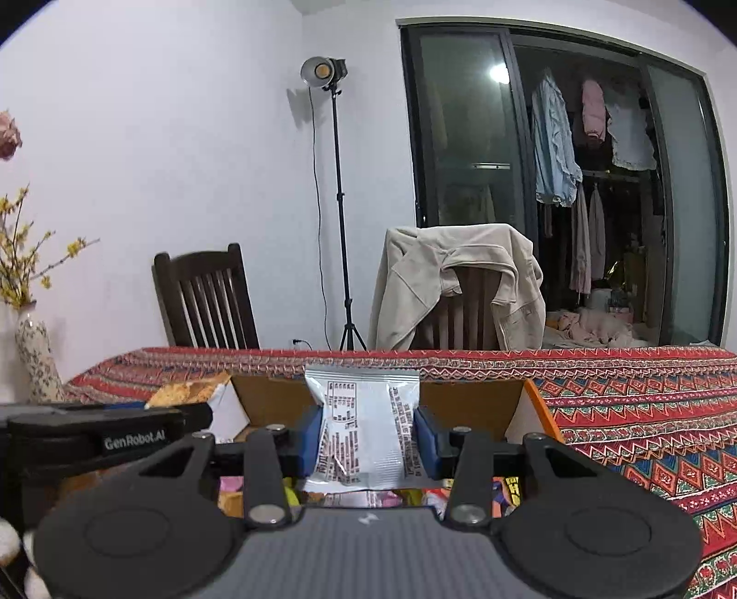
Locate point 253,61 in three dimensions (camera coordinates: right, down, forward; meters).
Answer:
(-0.523, -1.223, 1.110)

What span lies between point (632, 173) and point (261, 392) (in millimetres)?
3722

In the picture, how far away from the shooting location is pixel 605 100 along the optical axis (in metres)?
1.757

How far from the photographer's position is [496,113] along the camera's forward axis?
63.33 inches

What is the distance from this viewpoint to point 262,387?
36.7cm

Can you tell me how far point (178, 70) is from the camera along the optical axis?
726 millimetres

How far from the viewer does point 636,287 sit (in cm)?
285.2

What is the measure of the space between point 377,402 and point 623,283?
399.5 cm

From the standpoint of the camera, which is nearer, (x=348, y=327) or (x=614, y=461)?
(x=614, y=461)

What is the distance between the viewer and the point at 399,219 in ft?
5.824

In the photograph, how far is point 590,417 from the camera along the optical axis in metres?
0.335

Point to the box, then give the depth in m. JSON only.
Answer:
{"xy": [465, 405], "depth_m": 0.320}

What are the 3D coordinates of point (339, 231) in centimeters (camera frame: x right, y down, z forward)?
(-15.9, -53.4, 174.9)

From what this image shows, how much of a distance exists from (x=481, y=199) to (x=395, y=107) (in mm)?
727

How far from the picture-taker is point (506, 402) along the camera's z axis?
31.2 cm

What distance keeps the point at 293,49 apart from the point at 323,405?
2.140m

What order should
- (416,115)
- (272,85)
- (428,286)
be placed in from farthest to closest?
(416,115) > (272,85) > (428,286)

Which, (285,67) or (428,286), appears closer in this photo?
(428,286)

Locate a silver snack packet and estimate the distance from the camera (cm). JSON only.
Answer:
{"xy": [364, 433], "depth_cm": 13.1}
